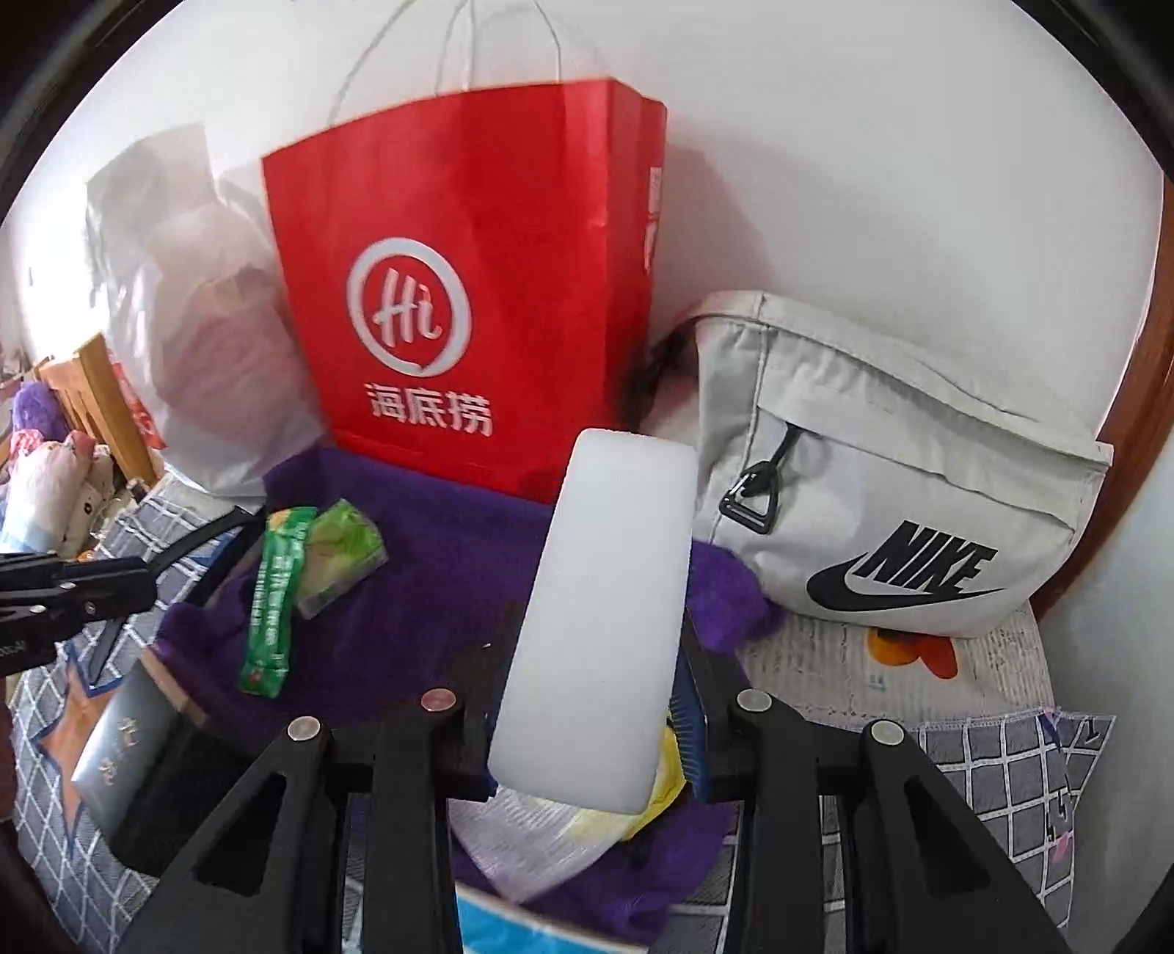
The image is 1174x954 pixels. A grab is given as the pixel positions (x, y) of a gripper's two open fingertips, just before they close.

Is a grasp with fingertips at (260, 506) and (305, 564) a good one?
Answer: No

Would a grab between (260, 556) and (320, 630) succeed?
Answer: Yes

